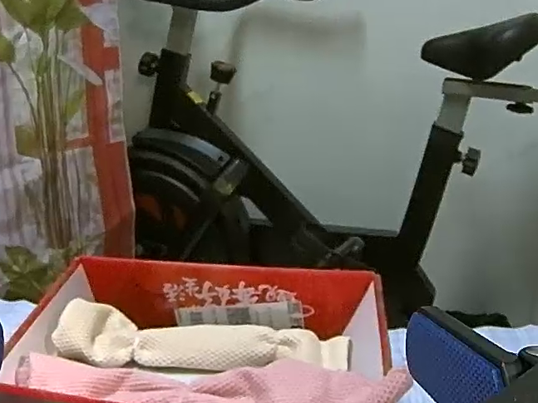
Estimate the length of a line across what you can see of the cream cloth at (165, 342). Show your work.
Physical size ≈ 25.2 cm
Endpoints: (56, 327), (347, 368)
Apparent size = sqrt((347 - 56)^2 + (368 - 327)^2) = 294 px
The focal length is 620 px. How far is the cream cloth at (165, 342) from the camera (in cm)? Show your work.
Distance = focal length * physical size / apparent size = 620 * 25.2 / 294 = 53.1 cm
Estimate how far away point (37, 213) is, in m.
1.071
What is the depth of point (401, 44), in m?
1.360
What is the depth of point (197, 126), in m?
1.325
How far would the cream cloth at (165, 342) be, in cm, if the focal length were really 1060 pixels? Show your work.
Distance = focal length * physical size / apparent size = 1060 * 25.2 / 294 = 90.9 cm
